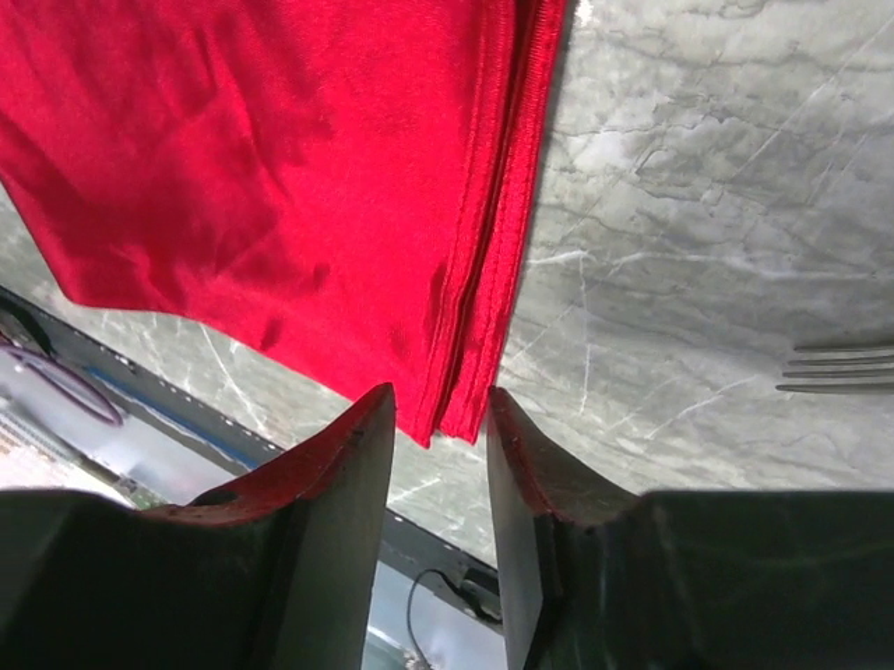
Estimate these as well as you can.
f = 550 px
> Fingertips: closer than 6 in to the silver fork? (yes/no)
yes
